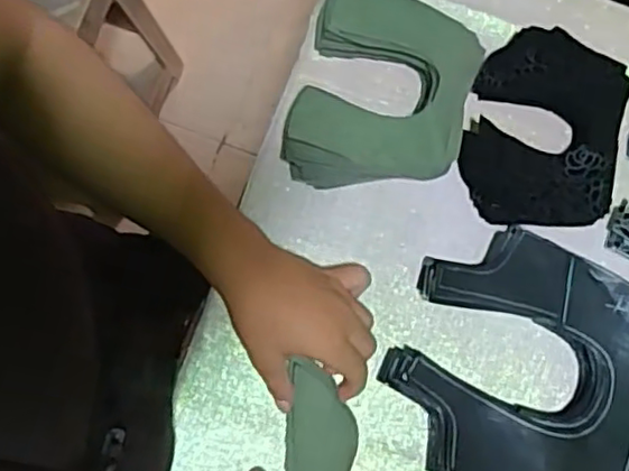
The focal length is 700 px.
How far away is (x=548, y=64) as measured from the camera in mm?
559

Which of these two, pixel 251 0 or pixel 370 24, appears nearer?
pixel 370 24

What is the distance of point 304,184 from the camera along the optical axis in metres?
0.570

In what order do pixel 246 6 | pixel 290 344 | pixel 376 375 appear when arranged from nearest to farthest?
pixel 290 344 → pixel 376 375 → pixel 246 6

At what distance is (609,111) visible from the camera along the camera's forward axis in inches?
22.58

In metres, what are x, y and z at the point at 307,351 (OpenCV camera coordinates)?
(-0.004, 0.078, 0.477)

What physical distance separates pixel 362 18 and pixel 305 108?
9.2 centimetres

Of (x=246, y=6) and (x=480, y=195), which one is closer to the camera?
(x=480, y=195)

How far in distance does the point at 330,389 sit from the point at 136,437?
0.159m

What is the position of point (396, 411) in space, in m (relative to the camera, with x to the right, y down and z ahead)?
(0.061, 0.131, 0.528)

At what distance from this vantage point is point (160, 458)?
0.438 meters

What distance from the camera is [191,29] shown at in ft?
4.583

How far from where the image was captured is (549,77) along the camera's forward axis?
56.5cm

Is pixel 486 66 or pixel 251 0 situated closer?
pixel 486 66

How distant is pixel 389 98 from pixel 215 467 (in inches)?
12.64

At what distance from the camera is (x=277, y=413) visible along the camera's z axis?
0.526 m

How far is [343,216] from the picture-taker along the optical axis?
56.7 centimetres

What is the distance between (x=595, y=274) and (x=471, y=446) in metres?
0.160

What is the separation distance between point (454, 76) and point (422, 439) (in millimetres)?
277

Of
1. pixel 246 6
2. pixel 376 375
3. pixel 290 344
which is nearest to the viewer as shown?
pixel 290 344

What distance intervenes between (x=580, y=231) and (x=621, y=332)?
0.298 feet

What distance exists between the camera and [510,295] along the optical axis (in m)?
0.530

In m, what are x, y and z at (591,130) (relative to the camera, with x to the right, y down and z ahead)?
(0.237, -0.090, 0.587)
